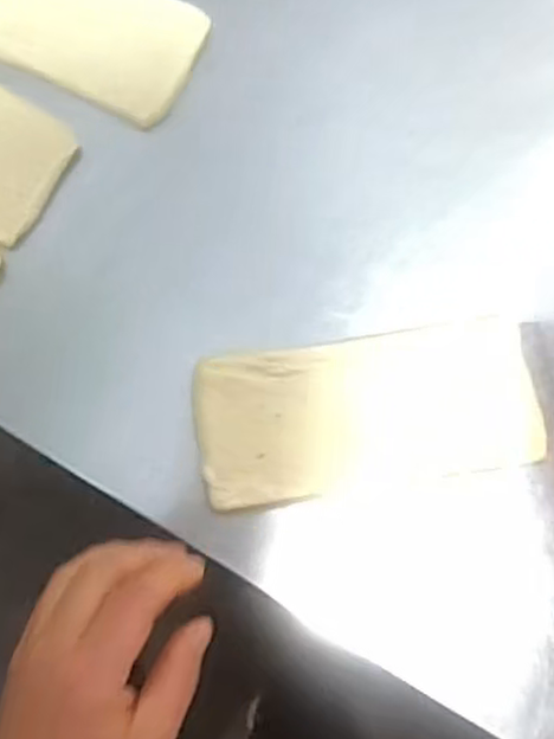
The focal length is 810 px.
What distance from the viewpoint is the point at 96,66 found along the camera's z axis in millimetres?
511

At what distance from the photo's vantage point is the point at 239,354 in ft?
1.60

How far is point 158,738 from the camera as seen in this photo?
0.38 metres

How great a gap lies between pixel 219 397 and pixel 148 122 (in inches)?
7.17

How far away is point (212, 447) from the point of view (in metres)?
0.49

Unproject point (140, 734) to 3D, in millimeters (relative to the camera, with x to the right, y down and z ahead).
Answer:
(-61, 159, 376)

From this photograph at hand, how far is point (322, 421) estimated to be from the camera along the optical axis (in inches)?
19.67

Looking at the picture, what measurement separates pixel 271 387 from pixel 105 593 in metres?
0.16

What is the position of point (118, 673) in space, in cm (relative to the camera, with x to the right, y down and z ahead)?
(-6.9, 13.0, 36.7)

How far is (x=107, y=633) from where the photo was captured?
371 millimetres

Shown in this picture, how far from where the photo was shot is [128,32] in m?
0.52

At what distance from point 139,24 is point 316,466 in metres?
0.31

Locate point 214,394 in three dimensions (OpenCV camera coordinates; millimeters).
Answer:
(-37, 14, 487)

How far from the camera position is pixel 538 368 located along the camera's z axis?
50.6cm

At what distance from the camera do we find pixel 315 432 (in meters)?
0.50

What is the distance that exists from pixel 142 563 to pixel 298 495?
121 mm
